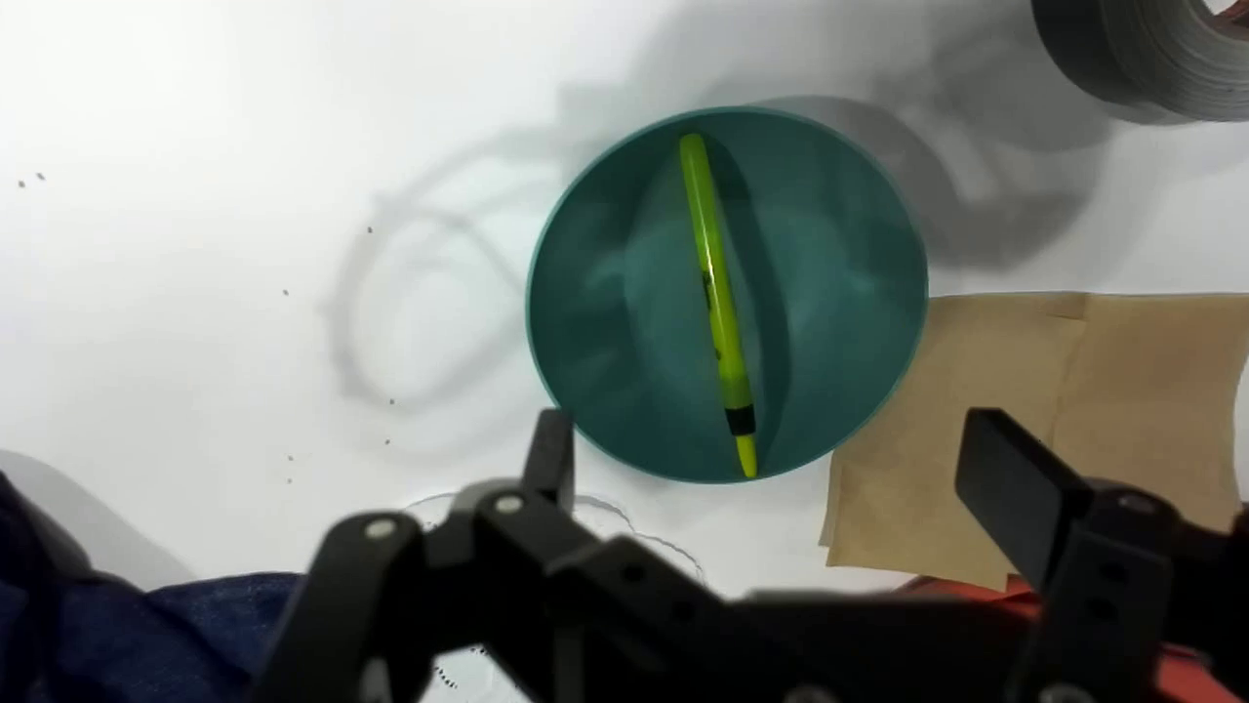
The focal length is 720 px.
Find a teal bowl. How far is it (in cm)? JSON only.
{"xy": [822, 240], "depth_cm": 35.6}
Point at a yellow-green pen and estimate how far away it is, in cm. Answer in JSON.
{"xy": [696, 167], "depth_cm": 32.0}
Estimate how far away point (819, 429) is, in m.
0.356
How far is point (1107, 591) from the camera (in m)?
0.088
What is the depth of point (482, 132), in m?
0.330
